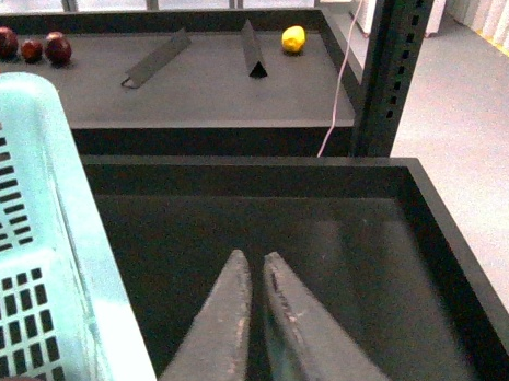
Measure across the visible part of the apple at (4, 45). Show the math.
Actual size: about 9.2 cm
Edges: (4, 26), (4, 58)
Size in the image = 58 - 26 = 32 px
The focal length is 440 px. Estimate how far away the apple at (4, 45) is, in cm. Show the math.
Depth = focal length * actual size / size in the image = 440 * 9.2 / 32 = 126.5 cm
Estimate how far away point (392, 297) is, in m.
0.596
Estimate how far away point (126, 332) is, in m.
0.205
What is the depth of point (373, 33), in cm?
65.7
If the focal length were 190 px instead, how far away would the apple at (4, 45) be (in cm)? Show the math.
Depth = focal length * actual size / size in the image = 190 * 9.2 / 32 = 54.6 cm
